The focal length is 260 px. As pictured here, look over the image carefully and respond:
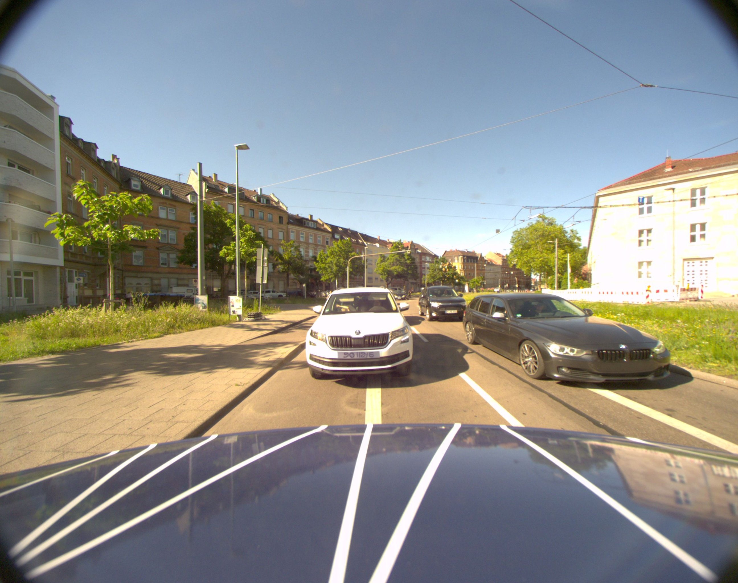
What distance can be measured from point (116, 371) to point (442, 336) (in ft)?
28.1

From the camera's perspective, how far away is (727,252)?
980 inches

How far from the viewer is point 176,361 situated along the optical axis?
6007 mm

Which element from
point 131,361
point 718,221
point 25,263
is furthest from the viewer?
point 718,221

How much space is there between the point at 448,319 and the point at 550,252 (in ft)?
181

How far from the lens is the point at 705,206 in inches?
1015

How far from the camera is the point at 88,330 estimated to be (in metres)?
7.90

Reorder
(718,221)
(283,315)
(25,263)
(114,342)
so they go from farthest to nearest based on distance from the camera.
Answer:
1. (718,221)
2. (25,263)
3. (283,315)
4. (114,342)

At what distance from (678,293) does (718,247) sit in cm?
1450

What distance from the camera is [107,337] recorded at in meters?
7.72

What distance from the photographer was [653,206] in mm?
27894

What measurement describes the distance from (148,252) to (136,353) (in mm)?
41506

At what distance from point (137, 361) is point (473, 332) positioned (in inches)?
317

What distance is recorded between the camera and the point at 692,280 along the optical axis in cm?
2647

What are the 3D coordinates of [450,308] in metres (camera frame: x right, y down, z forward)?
(3.54, 0.63, 11.41)

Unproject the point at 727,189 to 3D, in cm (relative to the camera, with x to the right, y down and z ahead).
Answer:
(3420, -1003, 2485)

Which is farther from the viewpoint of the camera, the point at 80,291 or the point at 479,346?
the point at 80,291

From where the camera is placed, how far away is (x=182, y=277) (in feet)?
135

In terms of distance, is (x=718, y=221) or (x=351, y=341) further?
(x=718, y=221)

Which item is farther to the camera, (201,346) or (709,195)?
(709,195)

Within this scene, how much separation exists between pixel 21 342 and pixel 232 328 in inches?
222

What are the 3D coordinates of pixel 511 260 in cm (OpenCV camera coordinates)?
(3223, -770, 5908)

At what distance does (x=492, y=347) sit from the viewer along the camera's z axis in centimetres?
562
